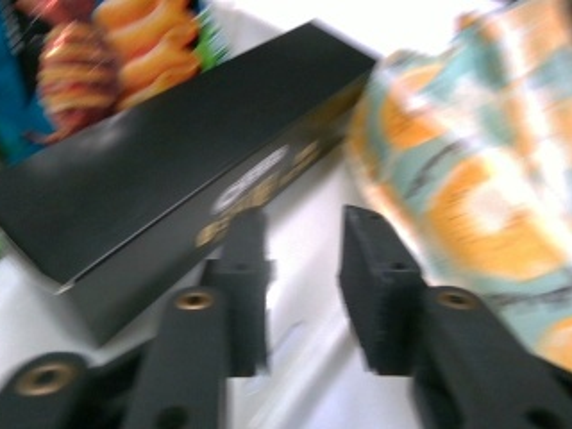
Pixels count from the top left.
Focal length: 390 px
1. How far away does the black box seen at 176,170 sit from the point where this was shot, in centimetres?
13.2
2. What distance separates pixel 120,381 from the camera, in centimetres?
6.6
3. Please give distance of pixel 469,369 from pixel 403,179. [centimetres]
11.1
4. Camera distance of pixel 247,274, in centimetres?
7.7
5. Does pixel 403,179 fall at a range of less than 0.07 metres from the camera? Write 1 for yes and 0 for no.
0
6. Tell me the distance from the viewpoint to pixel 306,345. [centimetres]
16.2
